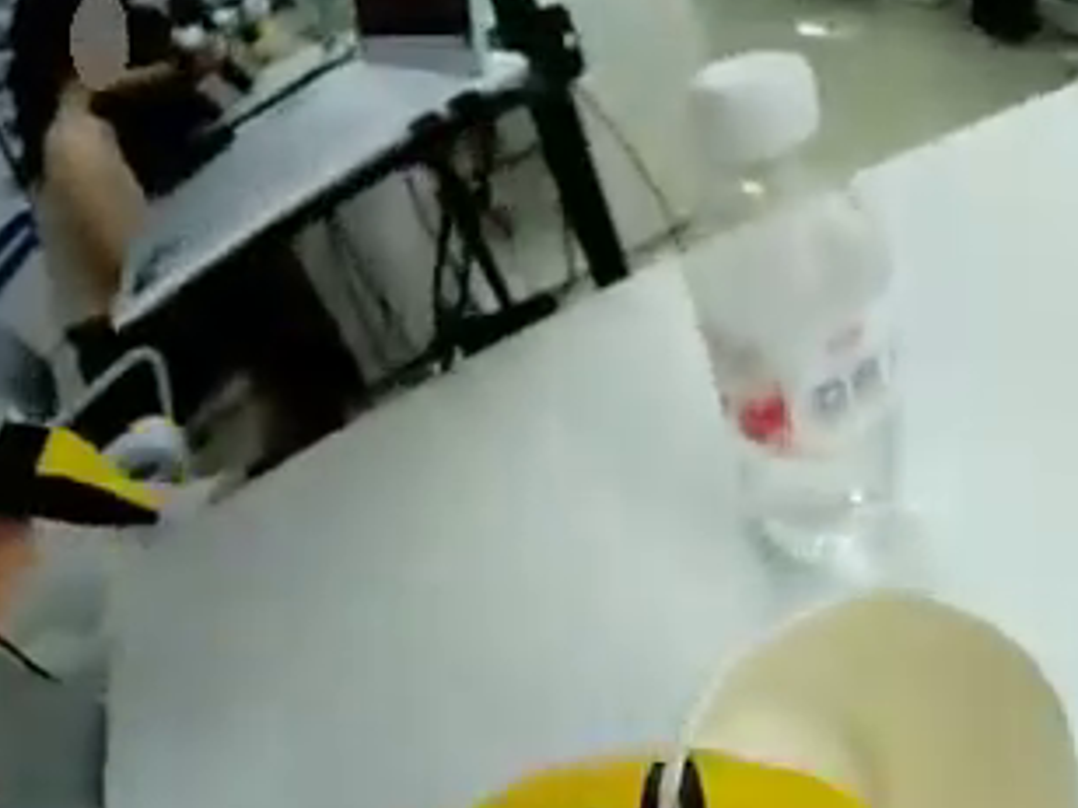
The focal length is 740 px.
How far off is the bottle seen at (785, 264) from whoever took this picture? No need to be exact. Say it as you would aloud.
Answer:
One hundred eighty-eight millimetres.
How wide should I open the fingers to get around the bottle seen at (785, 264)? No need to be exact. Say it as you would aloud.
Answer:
Fifty-five millimetres.
